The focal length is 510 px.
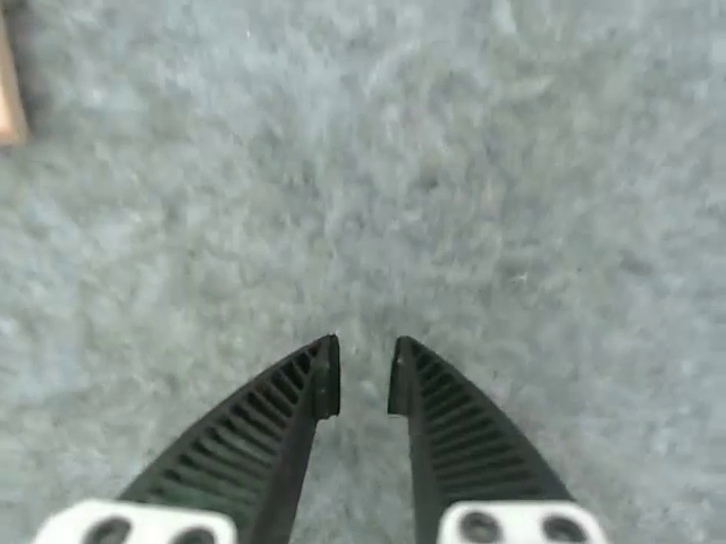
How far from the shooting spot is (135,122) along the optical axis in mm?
136

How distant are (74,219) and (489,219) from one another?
0.364ft

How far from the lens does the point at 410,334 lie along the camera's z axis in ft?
0.463

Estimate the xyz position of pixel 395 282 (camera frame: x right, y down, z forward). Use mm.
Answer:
(11, 5, 142)

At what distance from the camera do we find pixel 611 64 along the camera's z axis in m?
0.153

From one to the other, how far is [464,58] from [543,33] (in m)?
0.025

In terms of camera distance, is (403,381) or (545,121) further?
(545,121)

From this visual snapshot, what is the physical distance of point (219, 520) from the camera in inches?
2.92

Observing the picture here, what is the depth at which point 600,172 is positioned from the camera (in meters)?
0.151

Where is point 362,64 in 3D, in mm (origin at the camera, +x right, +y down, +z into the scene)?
(1, -56, 145)

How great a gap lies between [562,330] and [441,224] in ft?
0.150

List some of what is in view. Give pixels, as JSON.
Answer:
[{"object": "tray", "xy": [9, 95]}]

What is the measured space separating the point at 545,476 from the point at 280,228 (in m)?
0.087

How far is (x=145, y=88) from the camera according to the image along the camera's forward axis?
0.137 m

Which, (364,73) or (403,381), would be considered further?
(364,73)

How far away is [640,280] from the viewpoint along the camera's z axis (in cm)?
15.0

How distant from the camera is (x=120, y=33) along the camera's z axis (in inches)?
5.40
